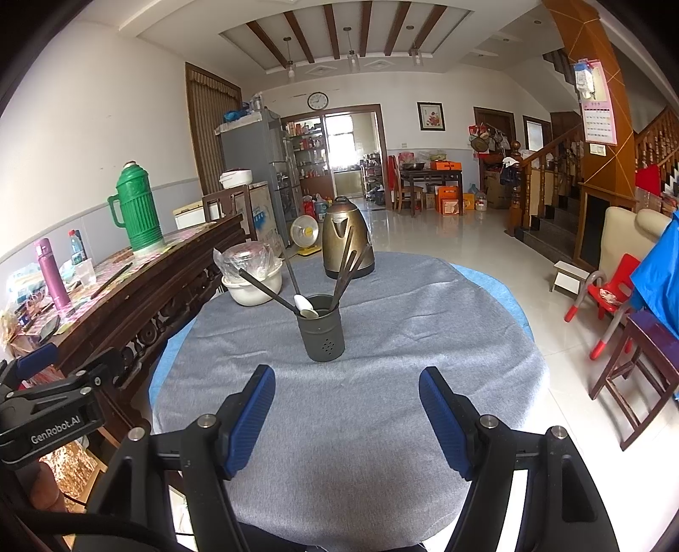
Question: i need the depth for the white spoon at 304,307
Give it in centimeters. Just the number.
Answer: 44.1

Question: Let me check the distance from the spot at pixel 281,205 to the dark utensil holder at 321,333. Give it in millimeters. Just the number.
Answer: 2842

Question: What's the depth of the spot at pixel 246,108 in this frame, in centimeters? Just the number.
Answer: 251.3

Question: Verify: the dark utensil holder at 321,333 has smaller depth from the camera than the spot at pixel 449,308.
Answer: yes

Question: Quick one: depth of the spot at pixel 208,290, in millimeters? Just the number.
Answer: 838

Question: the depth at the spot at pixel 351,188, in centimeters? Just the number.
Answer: 487.0

